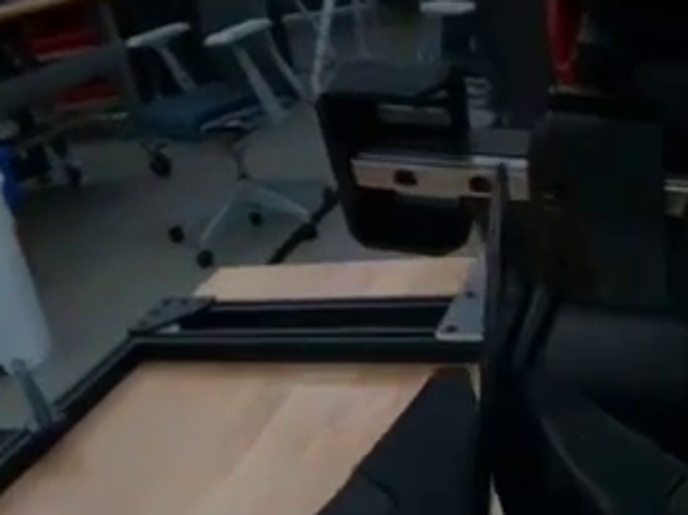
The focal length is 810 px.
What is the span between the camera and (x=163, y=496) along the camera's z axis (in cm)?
56.0

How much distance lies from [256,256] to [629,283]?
2.885 m

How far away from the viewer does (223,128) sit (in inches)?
121.55

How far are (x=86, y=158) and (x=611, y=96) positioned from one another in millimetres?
5134

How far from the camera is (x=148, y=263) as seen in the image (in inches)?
126.47

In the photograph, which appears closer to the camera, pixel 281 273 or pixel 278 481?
pixel 278 481

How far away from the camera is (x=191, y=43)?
11.261 feet

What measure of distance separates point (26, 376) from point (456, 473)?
2.166 ft

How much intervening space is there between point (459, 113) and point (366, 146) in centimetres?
2.6

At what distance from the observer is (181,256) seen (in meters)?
3.221

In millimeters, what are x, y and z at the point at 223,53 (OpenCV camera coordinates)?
(-416, -720, 2925)

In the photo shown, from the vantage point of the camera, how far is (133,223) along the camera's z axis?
3708 mm

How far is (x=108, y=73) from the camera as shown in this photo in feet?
12.100

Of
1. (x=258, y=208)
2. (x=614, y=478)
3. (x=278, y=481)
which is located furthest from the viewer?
(x=258, y=208)

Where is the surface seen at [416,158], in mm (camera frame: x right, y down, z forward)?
(19, -25, 203)

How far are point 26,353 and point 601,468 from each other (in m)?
2.757

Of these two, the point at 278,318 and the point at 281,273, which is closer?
the point at 278,318

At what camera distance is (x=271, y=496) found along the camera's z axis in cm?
53.0

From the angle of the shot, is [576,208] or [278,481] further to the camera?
[278,481]

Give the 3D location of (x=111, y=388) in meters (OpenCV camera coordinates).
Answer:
(-0.197, 0.113, 0.712)

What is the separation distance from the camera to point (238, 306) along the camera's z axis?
0.769 metres

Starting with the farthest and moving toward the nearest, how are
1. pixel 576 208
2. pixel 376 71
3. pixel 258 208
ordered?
pixel 258 208 > pixel 376 71 > pixel 576 208

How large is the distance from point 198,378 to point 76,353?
81.32 inches
